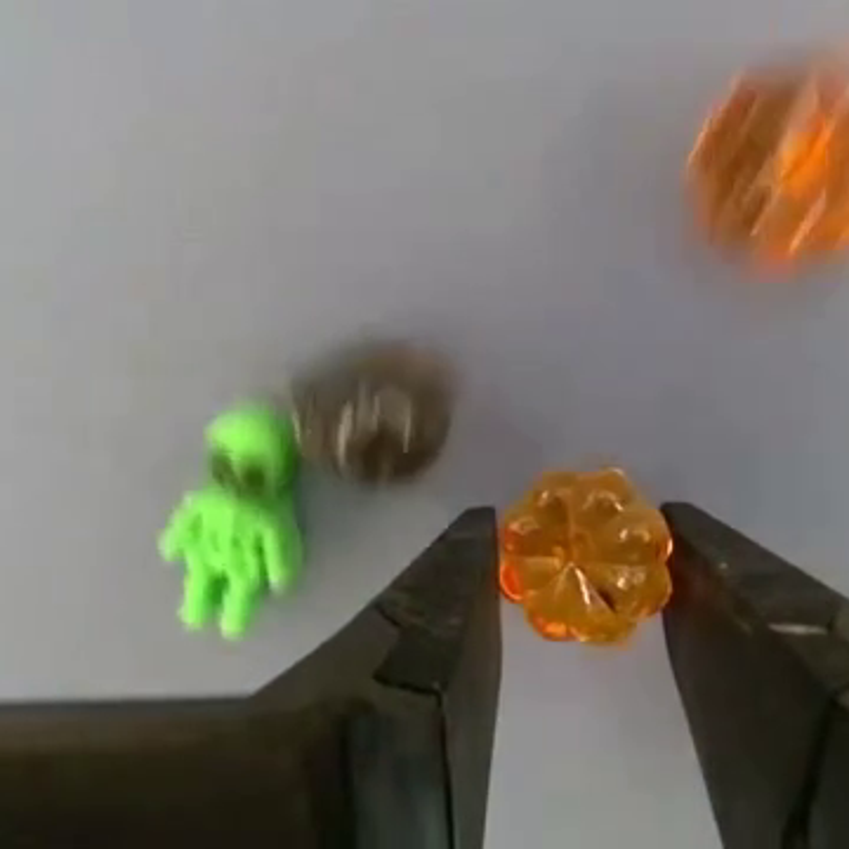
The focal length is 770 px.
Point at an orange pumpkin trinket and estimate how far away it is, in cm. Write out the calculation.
Position in the image: (588, 555)
Endpoints: (586, 472), (586, 642)
Apparent span = 642 - 472 = 170 px
Real span ~ 2.2 cm
Distance = focal length * real span / apparent span = 770 * 2.2 / 170 = 10.0 cm
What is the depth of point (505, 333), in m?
0.11
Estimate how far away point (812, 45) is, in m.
0.10
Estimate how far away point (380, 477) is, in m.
0.10
